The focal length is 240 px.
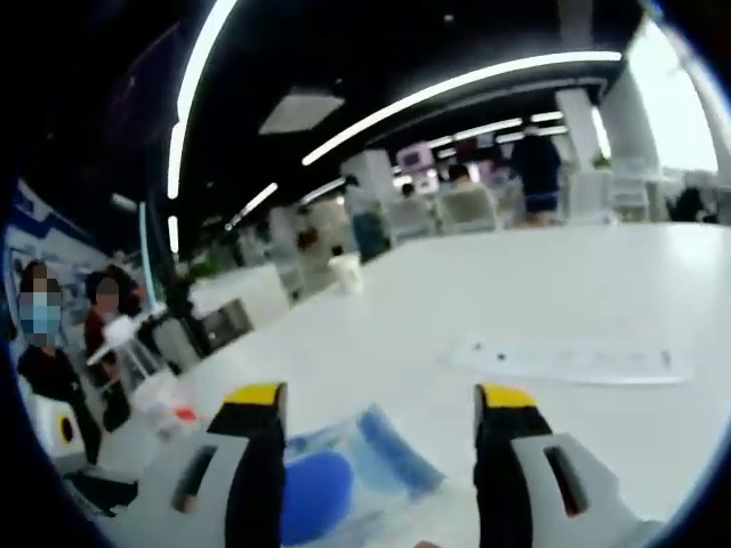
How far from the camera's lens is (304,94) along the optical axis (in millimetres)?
2128

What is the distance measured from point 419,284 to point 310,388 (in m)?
0.306

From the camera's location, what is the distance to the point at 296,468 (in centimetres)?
14.3

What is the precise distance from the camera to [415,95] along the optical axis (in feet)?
9.695

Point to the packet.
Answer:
[330,485]

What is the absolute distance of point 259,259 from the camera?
455.6cm

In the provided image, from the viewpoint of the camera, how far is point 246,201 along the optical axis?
4354 millimetres

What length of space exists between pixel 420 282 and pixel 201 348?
652 millimetres

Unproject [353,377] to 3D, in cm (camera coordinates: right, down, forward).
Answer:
(-2.8, 11.9, 27.3)

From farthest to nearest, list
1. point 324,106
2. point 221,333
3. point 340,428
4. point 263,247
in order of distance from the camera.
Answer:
point 263,247, point 324,106, point 221,333, point 340,428

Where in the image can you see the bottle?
(143,371)

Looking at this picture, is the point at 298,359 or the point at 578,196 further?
the point at 578,196

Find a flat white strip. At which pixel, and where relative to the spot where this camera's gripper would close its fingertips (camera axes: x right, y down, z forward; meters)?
(571, 361), offset (0.179, 0.026, 0.043)

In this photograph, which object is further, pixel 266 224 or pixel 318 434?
pixel 266 224

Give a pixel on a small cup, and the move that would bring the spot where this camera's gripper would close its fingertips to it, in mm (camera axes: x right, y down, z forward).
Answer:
(346,272), offset (-80, -70, 417)

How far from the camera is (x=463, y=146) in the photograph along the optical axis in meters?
2.609

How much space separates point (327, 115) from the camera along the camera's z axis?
2874 millimetres

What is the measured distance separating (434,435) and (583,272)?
36.3 cm

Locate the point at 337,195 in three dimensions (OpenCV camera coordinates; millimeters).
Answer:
(-895, -1880, 5233)

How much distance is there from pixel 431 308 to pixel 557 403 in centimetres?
25.7

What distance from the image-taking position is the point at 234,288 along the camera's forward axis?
1.583 metres
